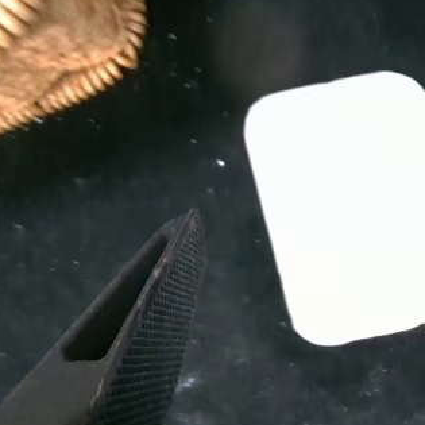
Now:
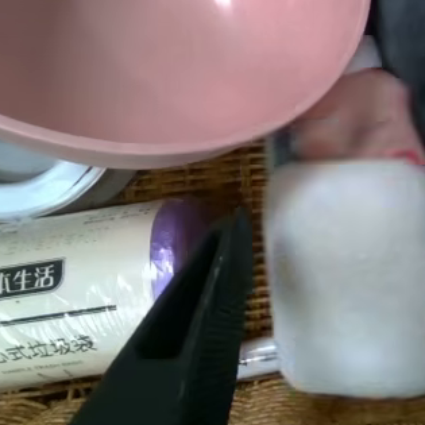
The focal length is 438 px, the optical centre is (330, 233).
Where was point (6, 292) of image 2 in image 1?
out of view
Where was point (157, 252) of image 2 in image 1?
out of view
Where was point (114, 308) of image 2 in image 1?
out of view
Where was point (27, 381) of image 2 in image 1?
out of view
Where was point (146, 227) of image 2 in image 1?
out of view
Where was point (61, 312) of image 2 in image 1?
out of view
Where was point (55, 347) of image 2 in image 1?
out of view
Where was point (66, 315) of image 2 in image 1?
out of view
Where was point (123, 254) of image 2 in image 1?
out of view
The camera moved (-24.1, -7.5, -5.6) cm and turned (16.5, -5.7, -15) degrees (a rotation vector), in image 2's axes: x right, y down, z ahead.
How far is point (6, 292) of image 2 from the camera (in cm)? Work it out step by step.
Match in image 1: out of view, so can't triangulate
Depth ≈ 14.1 cm
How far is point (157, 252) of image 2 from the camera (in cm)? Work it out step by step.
Match in image 1: out of view, so can't triangulate
Depth ≈ 14.2 cm
